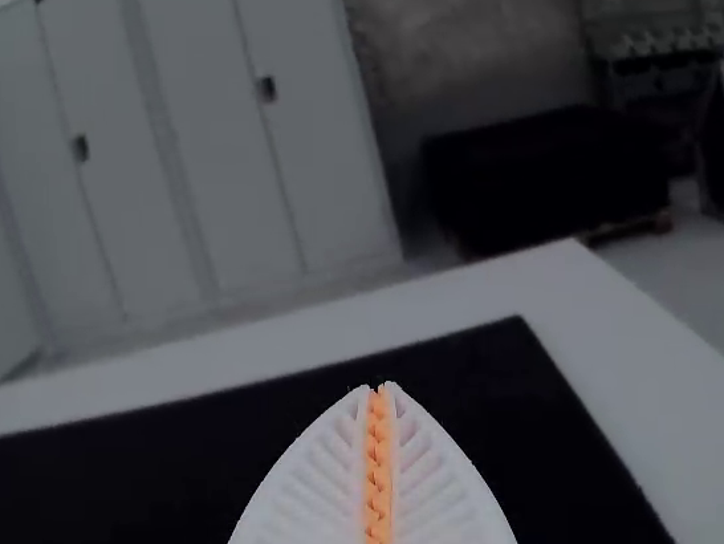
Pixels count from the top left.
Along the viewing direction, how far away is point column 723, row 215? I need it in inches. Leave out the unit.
126.8
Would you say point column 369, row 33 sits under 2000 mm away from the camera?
No.
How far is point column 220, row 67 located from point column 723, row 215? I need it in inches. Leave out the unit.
102.6
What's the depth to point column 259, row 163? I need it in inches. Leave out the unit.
142.6
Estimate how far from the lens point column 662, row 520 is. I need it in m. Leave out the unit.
0.506
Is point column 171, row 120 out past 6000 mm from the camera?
No.
